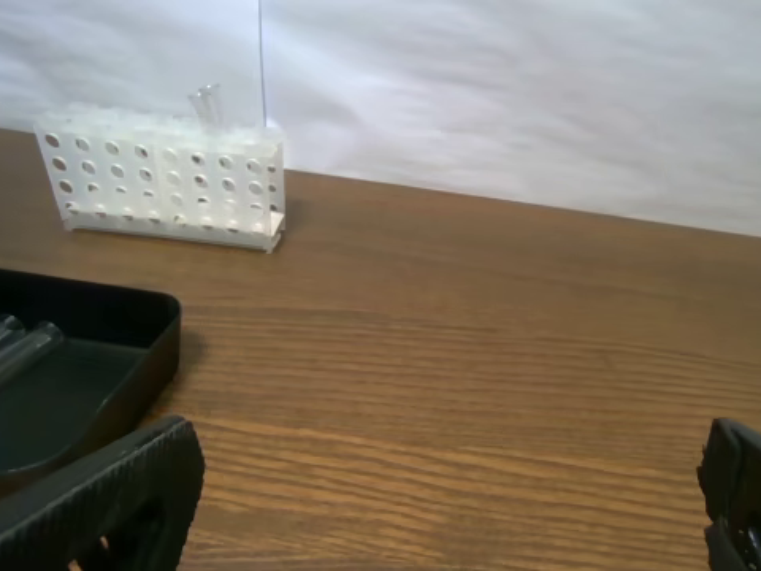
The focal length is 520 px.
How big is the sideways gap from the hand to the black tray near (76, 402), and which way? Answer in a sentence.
Compared with the fingertips, the black tray sits off to the side by 8.8 inches left.
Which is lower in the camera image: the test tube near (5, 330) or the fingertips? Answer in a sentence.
In the camera image, the fingertips appear lower than the test tube near (5, 330).
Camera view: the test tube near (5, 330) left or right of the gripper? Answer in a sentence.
To reach the test tube near (5, 330), the hand has to go left.
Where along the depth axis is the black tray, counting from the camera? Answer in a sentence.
From where the picture was taken, the black tray is about 11.6 inches away.
